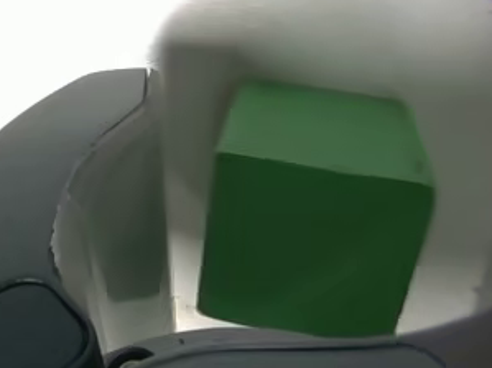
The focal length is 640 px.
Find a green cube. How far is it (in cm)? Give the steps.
Position in the image: (321, 188)
Opposite edges: (210, 196), (427, 227)
Span in the image = sqrt((427 - 210)^2 + (227 - 196)^2) = 219 px
True span: about 3.9 cm
Depth = focal length * true span / span in the image = 640 * 3.9 / 219 = 11.4 cm
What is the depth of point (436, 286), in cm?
16.5
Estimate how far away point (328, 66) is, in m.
0.147
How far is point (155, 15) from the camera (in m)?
0.151
